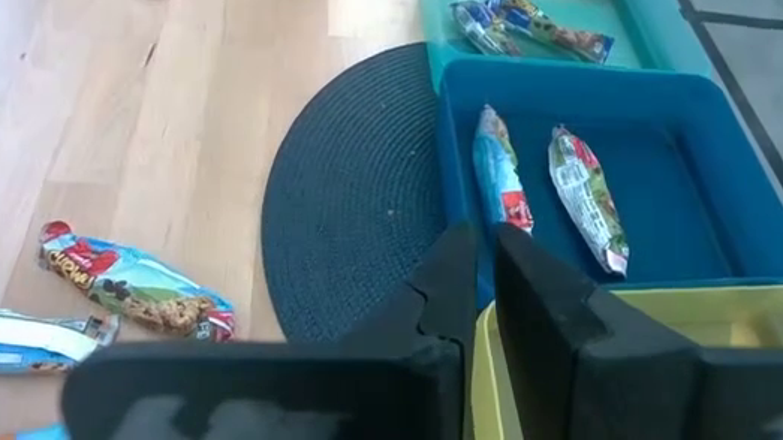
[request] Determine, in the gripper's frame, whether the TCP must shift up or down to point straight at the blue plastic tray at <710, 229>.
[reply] Down
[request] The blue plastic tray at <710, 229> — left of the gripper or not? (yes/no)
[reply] No
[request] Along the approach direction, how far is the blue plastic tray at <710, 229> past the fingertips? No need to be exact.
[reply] 29 cm
